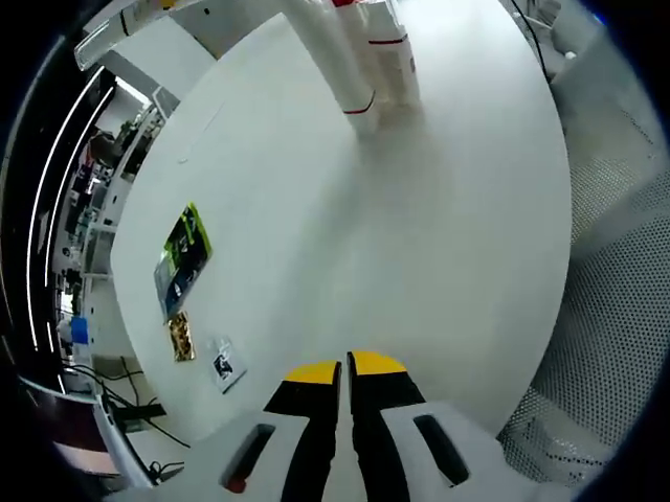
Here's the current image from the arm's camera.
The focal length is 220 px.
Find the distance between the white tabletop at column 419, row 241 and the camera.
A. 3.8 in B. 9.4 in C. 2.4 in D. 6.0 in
D

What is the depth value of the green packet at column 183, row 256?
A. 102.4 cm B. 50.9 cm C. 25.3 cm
C

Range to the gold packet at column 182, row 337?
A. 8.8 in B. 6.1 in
A

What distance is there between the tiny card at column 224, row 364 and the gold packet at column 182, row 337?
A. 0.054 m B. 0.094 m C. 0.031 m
B

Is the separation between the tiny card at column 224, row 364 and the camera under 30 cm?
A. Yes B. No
A

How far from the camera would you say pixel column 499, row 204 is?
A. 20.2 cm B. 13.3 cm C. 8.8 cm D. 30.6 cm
B

